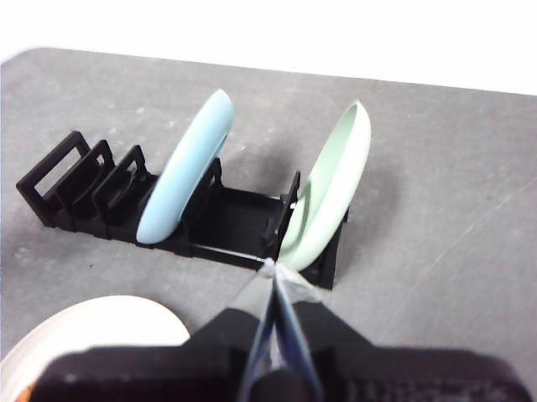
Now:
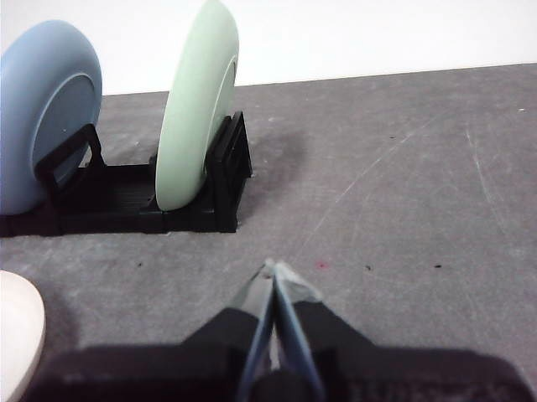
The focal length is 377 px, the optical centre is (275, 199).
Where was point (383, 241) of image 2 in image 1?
[460, 336]
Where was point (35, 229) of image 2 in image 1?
[171, 249]
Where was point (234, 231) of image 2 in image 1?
[331, 289]
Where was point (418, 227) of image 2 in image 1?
[493, 327]
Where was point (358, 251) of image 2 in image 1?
[437, 342]
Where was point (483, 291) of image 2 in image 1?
out of view
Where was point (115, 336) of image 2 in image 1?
hidden
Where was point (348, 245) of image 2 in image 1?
[429, 333]
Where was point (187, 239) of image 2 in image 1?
hidden
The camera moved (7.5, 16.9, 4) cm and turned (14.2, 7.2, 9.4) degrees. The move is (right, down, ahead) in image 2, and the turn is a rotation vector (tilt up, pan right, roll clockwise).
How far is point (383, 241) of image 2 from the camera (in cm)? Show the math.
Same point in image 1: (460, 336)
Lens distortion: small
With the camera's turn undone = (460, 336) rotated by (-14.2, -7.2, -9.4) degrees = (451, 410)
Disparity in y = 410 - 241 = 169 px
Pixels from centre = 410 - 199 = 211 px
Depth = (focal length × move down - pixels from centre × move ahead) / disparity = (377 × 16.9 - 211 × 4) / 169 = (6371.3 - 844) / 169 = 5527.3 / 169 = 32.7 cm
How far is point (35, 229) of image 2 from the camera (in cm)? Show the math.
Same point in image 1: (171, 249)
Lens distortion: small
With the camera's turn undone = (171, 249) rotated by (-14.2, -7.2, -9.4) degrees = (127, 377)
Disparity in y = 377 - 229 = 148 px
Pixels from centre = 377 - 199 = 178 px
Depth = (focal length × move down - pixels from centre × move ahead) / disparity = (377 × 16.9 - 178 × 4) / 148 = (6371.3 - 712) / 148 = 5659.3 / 148 = 38.2 cm
